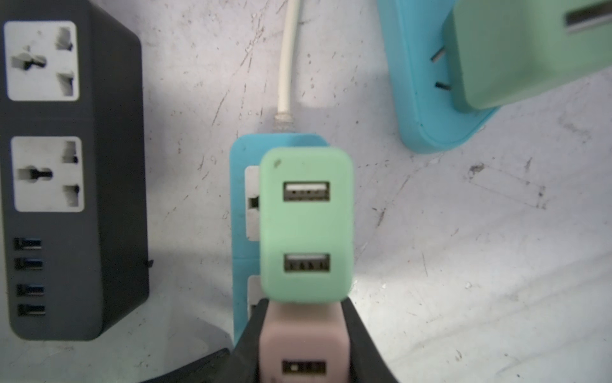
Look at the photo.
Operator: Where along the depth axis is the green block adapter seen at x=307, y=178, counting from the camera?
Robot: 5.6 cm.
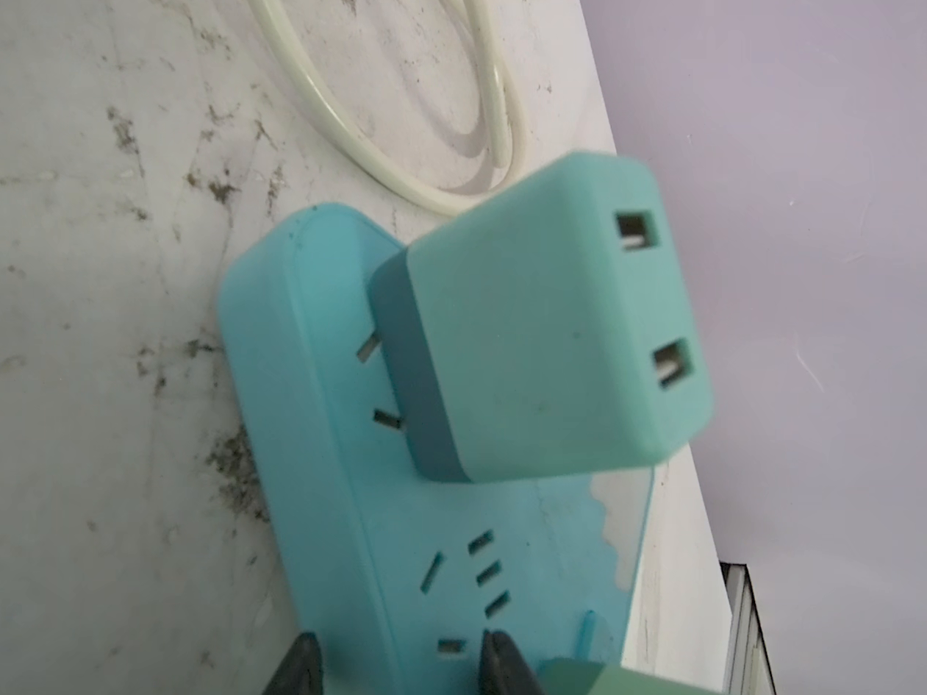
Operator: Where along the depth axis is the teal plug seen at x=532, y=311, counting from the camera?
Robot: 7.1 cm.
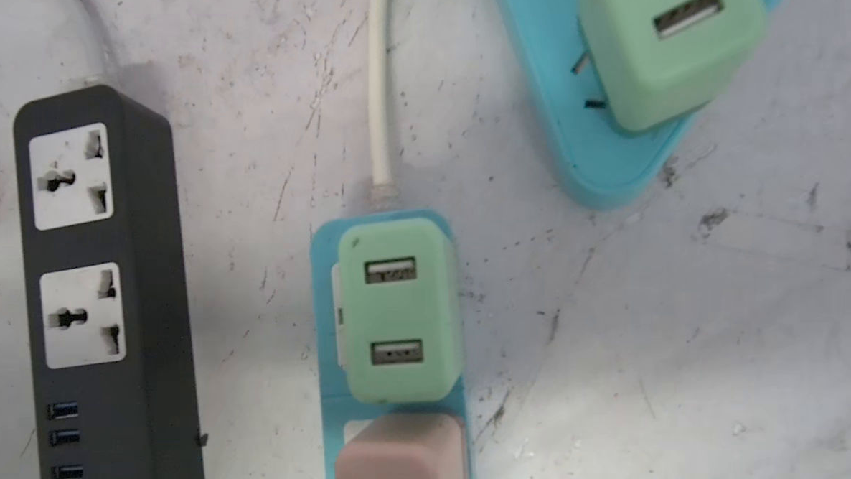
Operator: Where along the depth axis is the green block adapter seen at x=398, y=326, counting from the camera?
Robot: 11.3 cm.
